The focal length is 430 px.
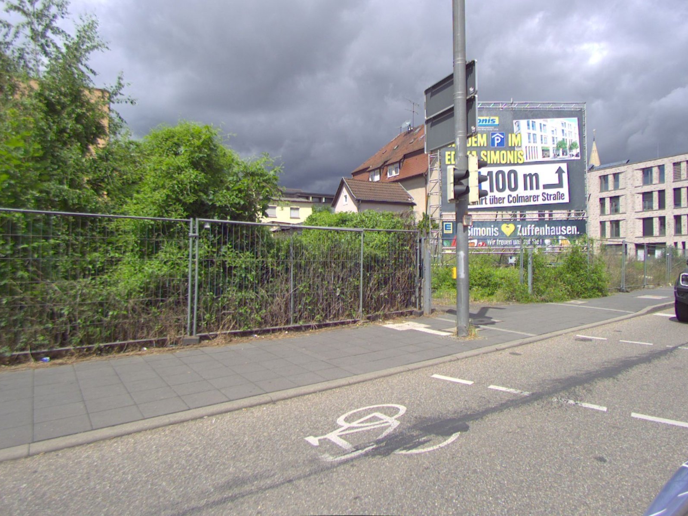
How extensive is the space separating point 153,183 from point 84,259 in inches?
70.5

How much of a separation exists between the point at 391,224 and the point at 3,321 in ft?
23.3

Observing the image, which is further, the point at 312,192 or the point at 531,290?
the point at 312,192

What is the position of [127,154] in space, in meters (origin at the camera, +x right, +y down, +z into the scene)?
(-4.78, -2.20, 9.48)

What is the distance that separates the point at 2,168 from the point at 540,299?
13085 mm

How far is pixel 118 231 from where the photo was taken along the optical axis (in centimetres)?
782

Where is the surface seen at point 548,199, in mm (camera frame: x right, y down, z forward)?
(8322, -2275, 17146)

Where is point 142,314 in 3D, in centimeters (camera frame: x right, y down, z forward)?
(-306, 83, 658)

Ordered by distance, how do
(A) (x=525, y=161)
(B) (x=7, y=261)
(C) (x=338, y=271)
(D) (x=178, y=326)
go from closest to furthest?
(B) (x=7, y=261) → (D) (x=178, y=326) → (C) (x=338, y=271) → (A) (x=525, y=161)

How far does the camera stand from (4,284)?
19.0 ft

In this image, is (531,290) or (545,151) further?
(545,151)

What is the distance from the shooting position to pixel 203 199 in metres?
7.54

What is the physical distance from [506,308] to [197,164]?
8.32 metres

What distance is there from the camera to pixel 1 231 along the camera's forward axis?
5990 millimetres

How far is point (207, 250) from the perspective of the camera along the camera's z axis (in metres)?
7.82

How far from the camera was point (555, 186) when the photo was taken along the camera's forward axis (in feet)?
56.1

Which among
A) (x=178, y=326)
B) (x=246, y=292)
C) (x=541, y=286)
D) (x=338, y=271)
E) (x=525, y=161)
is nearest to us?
(x=178, y=326)

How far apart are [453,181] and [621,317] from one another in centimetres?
598

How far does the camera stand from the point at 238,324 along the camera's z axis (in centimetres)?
742

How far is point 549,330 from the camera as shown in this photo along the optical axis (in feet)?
26.7

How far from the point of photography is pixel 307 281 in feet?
27.1

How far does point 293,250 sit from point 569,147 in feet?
46.8
